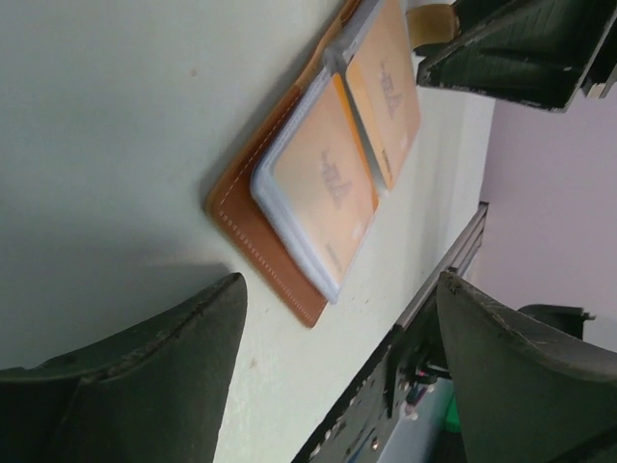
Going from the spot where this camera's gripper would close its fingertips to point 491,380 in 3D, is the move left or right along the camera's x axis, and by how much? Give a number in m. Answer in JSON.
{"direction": "right", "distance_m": 0.031}

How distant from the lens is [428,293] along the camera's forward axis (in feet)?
1.352

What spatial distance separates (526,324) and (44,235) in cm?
11.0

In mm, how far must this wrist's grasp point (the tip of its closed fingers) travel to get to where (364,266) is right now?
114

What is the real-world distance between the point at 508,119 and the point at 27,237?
0.640 meters

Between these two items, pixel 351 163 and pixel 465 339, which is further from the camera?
pixel 351 163

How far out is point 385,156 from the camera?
209mm

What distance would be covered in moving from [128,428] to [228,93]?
96mm

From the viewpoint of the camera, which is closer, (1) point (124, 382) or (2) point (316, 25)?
(1) point (124, 382)

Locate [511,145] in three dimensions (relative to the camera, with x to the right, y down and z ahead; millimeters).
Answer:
(309, -131, 605)

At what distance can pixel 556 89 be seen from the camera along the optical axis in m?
0.210

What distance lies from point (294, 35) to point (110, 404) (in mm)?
132

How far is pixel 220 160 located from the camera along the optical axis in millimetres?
134

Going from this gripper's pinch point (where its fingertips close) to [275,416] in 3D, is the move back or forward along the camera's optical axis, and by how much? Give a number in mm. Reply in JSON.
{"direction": "forward", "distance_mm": 53}

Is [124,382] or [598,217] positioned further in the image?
[598,217]

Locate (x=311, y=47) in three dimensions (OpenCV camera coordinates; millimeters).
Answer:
(2, -72, 162)

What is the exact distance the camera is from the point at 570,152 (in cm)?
56.3

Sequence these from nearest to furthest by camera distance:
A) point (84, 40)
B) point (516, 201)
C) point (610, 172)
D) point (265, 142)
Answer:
point (84, 40), point (265, 142), point (610, 172), point (516, 201)

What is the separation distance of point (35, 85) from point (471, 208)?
0.539 metres

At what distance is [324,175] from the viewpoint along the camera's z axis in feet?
0.558

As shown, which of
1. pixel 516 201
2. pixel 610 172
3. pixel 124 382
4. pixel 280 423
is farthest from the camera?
pixel 516 201

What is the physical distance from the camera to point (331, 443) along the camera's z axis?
10.69 inches

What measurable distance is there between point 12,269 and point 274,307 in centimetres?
10.4

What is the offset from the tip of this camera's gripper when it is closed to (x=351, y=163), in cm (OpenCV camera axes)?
(0.9, -4.9, 3.8)

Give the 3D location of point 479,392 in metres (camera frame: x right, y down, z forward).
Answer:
(0.042, 0.040, 0.099)

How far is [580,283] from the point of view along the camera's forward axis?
0.614 meters

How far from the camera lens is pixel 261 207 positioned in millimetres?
148
